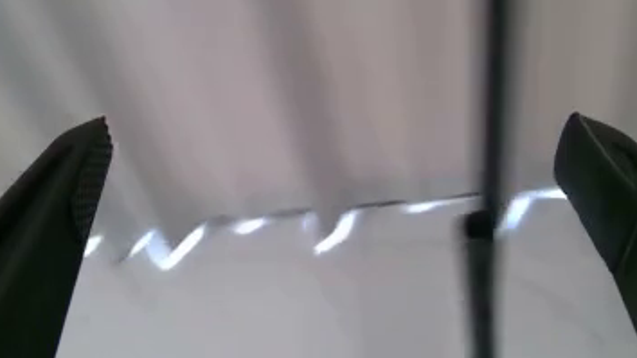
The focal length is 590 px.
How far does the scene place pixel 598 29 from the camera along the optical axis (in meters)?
1.09

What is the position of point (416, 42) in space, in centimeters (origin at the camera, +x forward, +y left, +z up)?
(115.7, -19.1, 27.2)

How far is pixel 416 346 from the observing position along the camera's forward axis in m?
1.23

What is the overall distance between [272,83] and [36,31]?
477 millimetres

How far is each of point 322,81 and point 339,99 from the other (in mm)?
63

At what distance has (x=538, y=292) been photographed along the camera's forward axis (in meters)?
1.26

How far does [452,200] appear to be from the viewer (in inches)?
57.25

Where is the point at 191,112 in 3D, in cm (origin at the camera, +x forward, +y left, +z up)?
(129.5, 28.7, 15.0)

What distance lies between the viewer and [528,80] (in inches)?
46.86

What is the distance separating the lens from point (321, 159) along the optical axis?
1351 millimetres

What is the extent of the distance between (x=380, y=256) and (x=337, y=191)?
0.19 m

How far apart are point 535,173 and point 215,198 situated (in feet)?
2.55

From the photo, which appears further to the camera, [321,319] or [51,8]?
[321,319]

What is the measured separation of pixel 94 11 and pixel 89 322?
77.0 cm

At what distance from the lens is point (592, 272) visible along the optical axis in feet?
4.15

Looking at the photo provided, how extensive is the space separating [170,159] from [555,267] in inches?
35.87

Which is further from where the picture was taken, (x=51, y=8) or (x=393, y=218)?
(x=393, y=218)

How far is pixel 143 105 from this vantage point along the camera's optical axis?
4.212 ft

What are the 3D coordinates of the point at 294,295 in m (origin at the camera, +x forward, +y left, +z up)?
(1.376, 0.060, -0.271)

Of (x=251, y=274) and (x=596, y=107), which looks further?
(x=251, y=274)

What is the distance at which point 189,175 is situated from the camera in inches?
57.16
